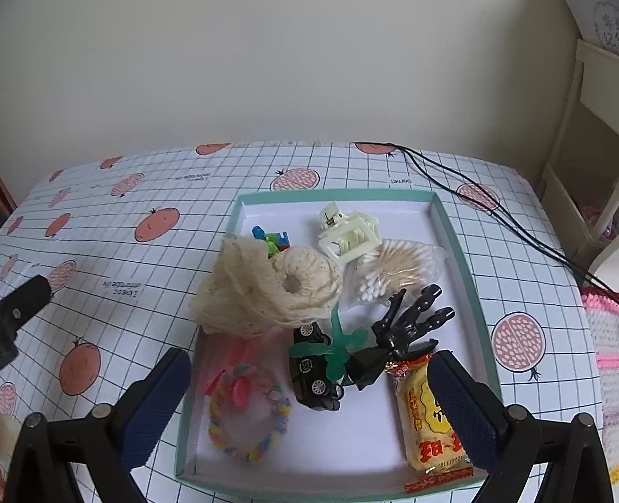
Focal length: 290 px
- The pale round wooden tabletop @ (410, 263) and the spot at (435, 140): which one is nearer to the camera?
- pale round wooden tabletop not visible
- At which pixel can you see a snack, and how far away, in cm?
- (429, 422), 15.0 centimetres
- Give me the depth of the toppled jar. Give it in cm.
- not in view
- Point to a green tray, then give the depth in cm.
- (454, 247), 25.6 centimetres
